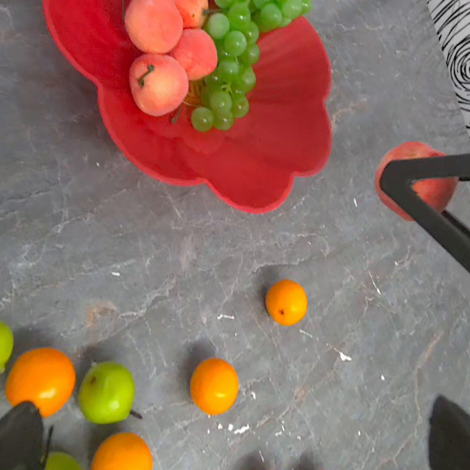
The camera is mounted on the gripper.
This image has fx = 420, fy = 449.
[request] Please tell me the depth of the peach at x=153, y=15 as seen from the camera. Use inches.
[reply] 11.4in.
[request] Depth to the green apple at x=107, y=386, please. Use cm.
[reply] 23.2cm.
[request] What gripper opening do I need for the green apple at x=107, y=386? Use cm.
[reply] 3.0cm.
